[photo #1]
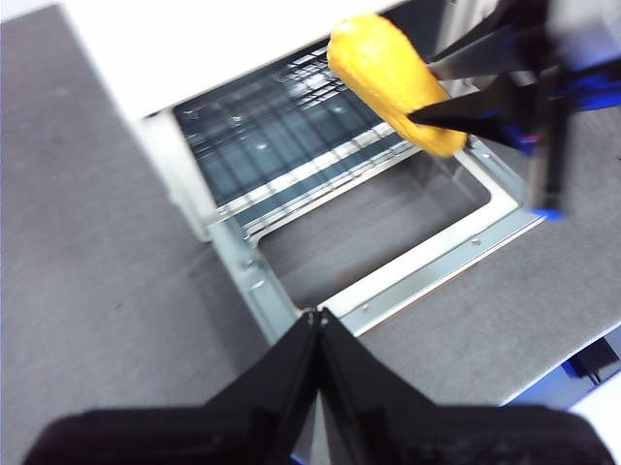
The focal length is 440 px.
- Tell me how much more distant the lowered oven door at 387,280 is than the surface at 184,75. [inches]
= 4.0
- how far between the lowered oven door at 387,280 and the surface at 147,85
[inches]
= 9.5
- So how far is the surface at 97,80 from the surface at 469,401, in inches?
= 22.7
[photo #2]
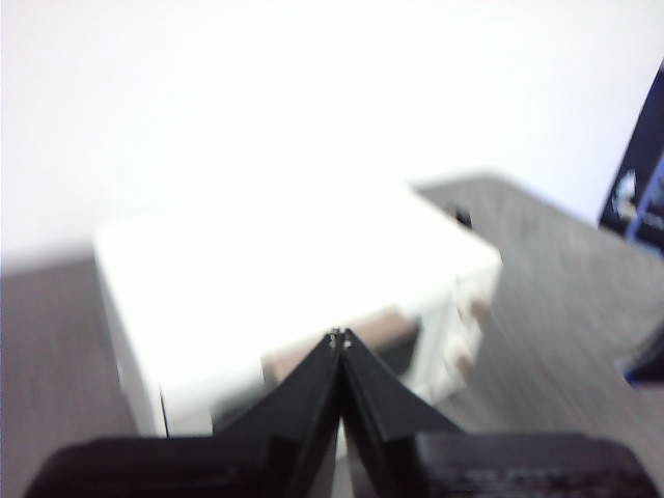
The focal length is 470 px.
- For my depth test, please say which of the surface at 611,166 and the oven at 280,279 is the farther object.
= surface at 611,166
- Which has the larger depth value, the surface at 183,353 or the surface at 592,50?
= surface at 592,50
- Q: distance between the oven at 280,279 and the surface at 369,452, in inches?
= 13.5
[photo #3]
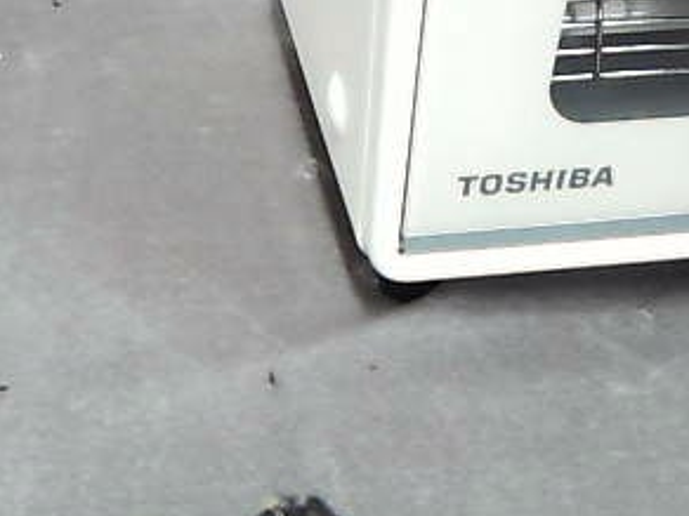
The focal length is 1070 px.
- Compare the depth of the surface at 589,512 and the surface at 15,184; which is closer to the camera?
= surface at 589,512
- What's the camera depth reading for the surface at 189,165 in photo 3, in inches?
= 14.7
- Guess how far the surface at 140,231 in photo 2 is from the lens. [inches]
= 18.2
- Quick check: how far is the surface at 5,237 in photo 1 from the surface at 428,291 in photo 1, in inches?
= 17.4
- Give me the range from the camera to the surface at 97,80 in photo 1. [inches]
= 22.8
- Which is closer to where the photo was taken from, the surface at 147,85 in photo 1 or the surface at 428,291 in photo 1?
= surface at 147,85 in photo 1
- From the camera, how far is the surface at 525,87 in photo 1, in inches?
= 10.0
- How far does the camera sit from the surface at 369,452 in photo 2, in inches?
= 3.3
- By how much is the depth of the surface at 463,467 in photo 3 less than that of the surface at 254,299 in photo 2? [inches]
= 4.9
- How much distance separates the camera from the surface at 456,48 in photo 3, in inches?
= 9.8
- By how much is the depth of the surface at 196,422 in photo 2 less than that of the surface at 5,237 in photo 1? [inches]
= 4.2
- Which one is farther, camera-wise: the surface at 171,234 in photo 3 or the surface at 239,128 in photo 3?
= surface at 239,128 in photo 3
